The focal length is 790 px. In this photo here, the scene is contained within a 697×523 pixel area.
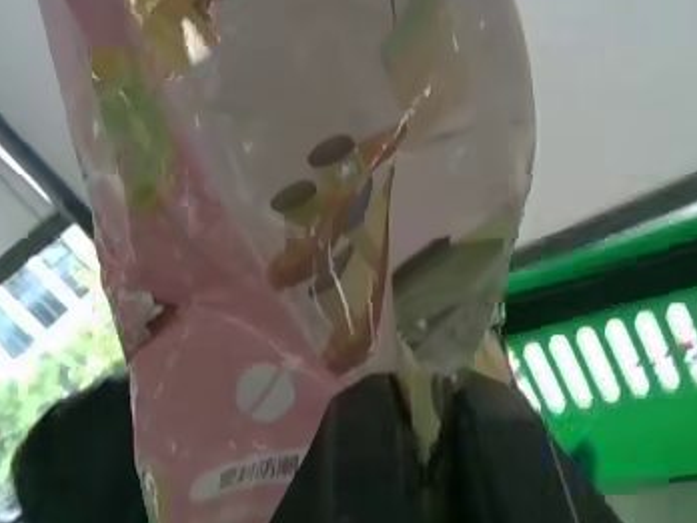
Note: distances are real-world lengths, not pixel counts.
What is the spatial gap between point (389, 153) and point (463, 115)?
0.035 feet

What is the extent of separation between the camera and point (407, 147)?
105mm

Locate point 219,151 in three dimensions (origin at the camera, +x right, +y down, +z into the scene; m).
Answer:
(-0.019, -0.016, 0.121)

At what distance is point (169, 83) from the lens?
0.123 meters

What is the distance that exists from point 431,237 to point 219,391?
53 millimetres

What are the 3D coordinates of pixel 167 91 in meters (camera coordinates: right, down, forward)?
(-0.028, -0.026, 0.124)

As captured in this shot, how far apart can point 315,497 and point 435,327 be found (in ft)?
0.091

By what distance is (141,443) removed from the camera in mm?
144

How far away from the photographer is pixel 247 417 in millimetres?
128

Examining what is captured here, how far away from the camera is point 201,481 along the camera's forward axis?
0.134 metres

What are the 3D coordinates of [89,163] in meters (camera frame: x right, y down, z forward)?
(-0.044, -0.016, 0.135)

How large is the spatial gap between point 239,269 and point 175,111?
0.085ft

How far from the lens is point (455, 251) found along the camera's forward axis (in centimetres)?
9.5

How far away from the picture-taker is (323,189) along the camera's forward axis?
112 mm

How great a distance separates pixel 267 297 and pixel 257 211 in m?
0.013

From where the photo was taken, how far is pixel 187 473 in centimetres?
13.6

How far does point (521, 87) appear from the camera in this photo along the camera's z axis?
10.3 cm
